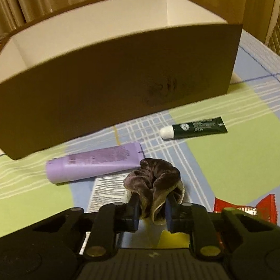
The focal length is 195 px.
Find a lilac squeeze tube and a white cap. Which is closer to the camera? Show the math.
Lilac squeeze tube: pixel (93, 163), depth ~ 19.7 cm
White cap: pixel (167, 132), depth ~ 22.4 cm
Depths: 19.7 < 22.4
Closer: lilac squeeze tube
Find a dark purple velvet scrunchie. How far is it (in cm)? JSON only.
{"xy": [155, 174], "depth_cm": 15.1}
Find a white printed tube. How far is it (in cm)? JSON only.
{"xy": [108, 194], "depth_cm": 18.9}
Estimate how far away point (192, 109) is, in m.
0.257
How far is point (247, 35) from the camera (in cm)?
38.6
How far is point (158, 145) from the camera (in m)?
0.229
